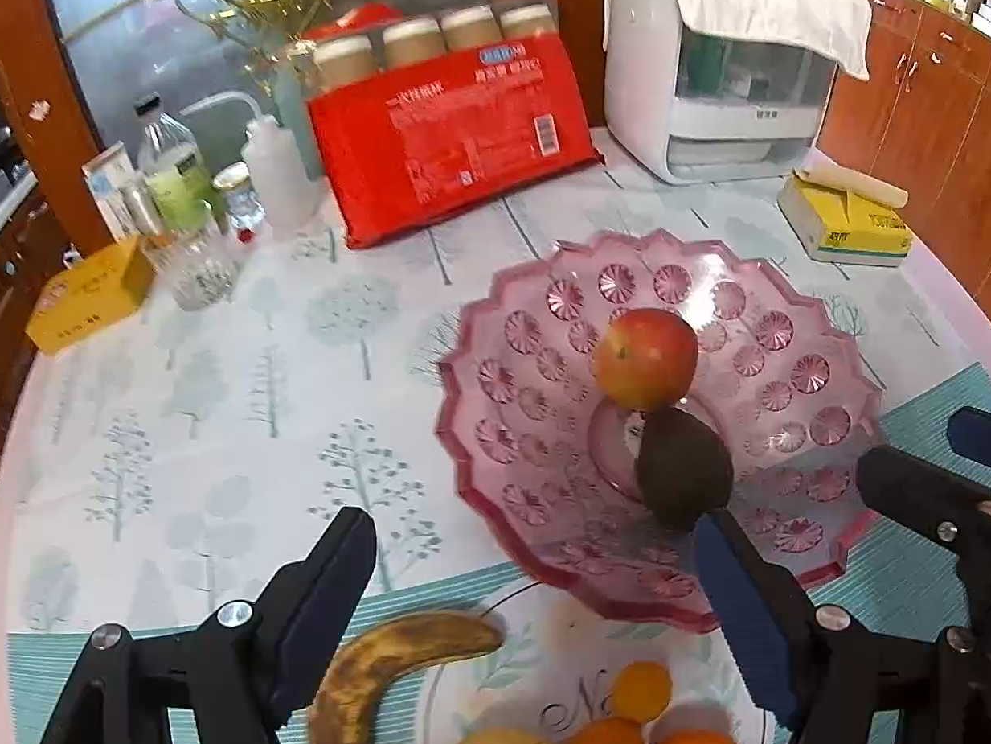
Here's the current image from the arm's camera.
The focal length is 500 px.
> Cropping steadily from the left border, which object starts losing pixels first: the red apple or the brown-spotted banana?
The brown-spotted banana
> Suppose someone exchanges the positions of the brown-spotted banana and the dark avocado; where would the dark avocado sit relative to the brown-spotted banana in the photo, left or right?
Left
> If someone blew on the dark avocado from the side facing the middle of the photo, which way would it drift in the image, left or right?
Right
